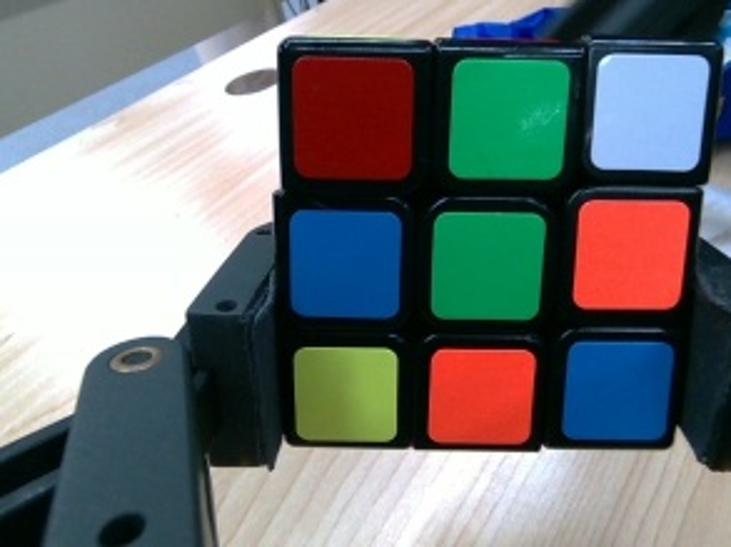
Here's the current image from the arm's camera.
Looking at the picture, what's the actual width of the colour puzzle cube at (495, 163)?
a: 0.062 metres b: 0.110 metres
a
Depth estimate for the colour puzzle cube at (495, 163), please.
a: 0.048 metres b: 0.030 metres c: 0.018 metres d: 0.077 metres
d
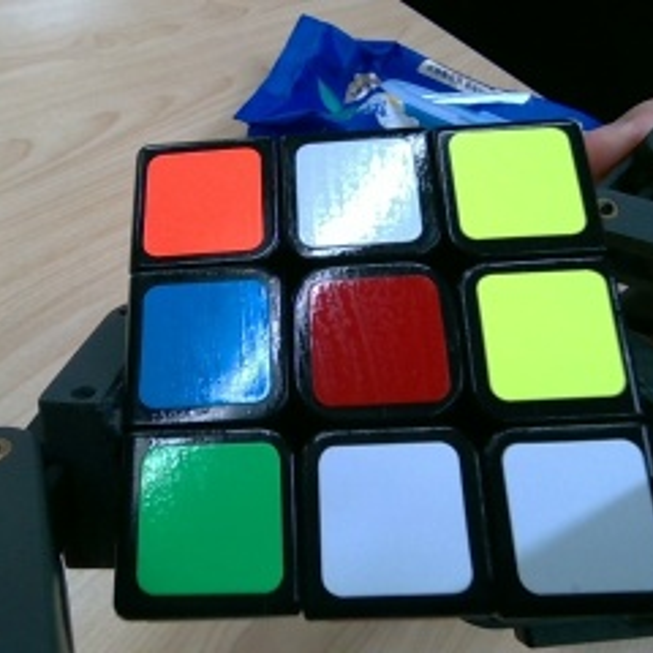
Depth estimate for the colour puzzle cube at (390, 461), please.
a: 0.069 metres b: 0.211 metres c: 0.369 metres d: 0.120 metres
a
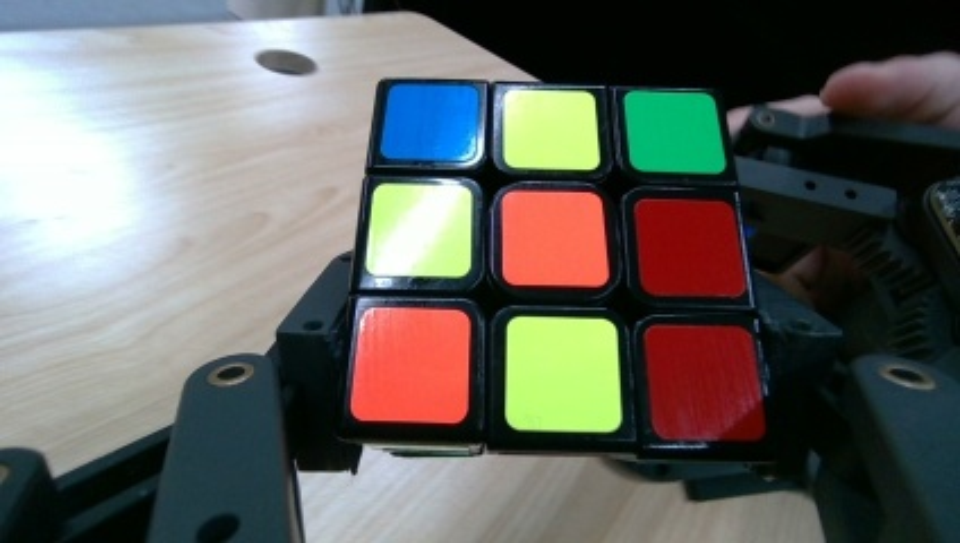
Depth estimate for the colour puzzle cube at (555, 326), please.
a: 0.074 metres b: 0.042 metres
a
